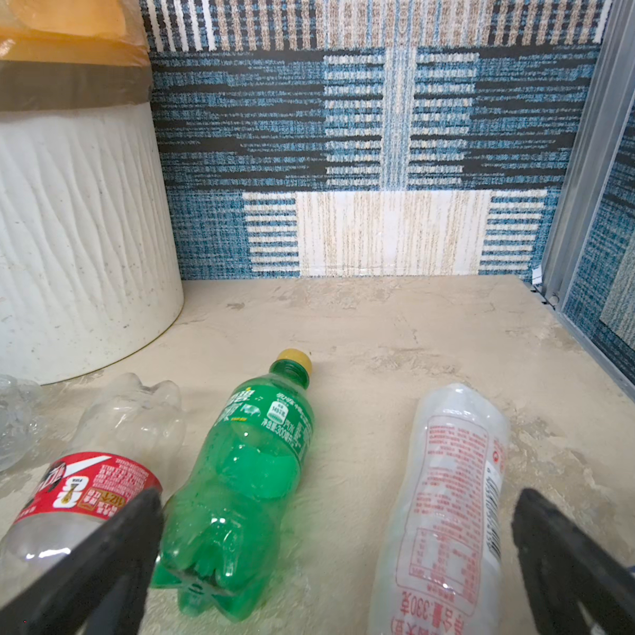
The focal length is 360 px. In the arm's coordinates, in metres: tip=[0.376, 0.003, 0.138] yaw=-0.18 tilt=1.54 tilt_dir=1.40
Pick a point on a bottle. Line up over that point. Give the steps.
Bottle: pixel (226, 510)
Going straight down, the gripper lands: below the image
Gap right in the image ≈ -0.053 m
Gap up in the image ≈ 0.050 m
Image right, in the arm's axes = (cos(yaw), sin(yaw)) = (cos(-0.18), sin(-0.18)) = (0.984, -0.179)
Image up, in the arm's axes = (-sin(yaw), cos(yaw)) = (0.179, 0.984)
Move = gap right × image right + gap up × image up = -0.053 × (0.984, -0.179) + 0.050 × (0.179, 0.984) = (-0.043, 0.059) m
Goal = tip + move = (0.376, 0.003) + (-0.043, 0.059) = (0.333, 0.062) m
Distance to move = √((-0.043)² + 0.059²) = 0.073 m
Lined up before the move (within 0.02 m)? 0.073 ≥ 0.02, so no
